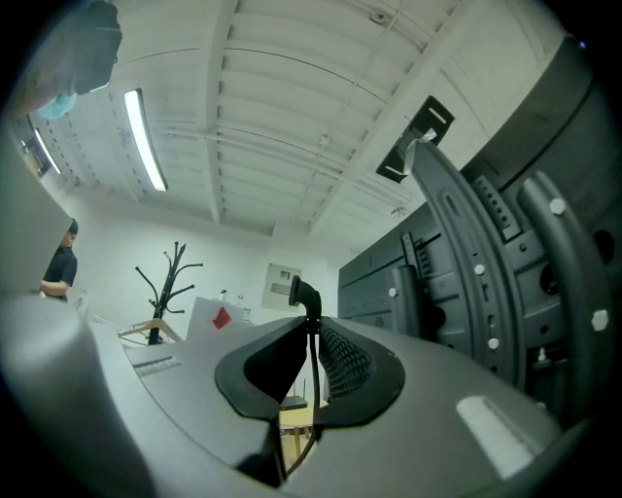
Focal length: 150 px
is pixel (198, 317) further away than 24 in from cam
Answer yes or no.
yes
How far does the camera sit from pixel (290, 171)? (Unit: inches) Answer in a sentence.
Relative to the camera, pixel (290, 171) sits at a depth of 60.8 in.
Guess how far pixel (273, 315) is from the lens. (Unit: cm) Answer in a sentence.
From where the picture was taken, pixel (273, 315) is about 158.7 cm away.
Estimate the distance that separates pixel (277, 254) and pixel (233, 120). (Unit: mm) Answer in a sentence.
Measured in 3D, the distance from pixel (277, 254) to pixel (233, 120) is 1632 mm.
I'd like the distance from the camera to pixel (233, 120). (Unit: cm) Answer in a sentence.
Pixel (233, 120) lies at roughly 101.4 cm from the camera.
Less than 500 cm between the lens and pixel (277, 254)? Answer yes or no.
yes
